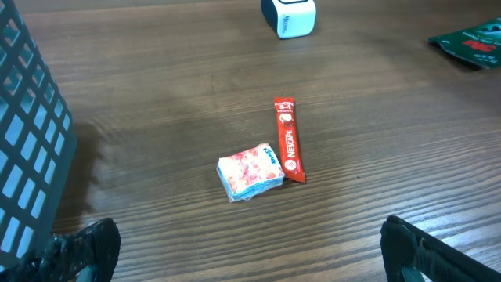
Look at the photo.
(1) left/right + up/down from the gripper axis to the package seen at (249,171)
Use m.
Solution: Left 0.002 m; down 0.093 m.
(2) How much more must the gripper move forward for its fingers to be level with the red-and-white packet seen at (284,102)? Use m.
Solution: 0.322 m.
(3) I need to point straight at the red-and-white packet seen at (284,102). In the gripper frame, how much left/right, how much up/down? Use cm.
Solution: Right 5.3 cm; down 5.0 cm.
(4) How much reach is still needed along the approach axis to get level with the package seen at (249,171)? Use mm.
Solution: 187 mm.
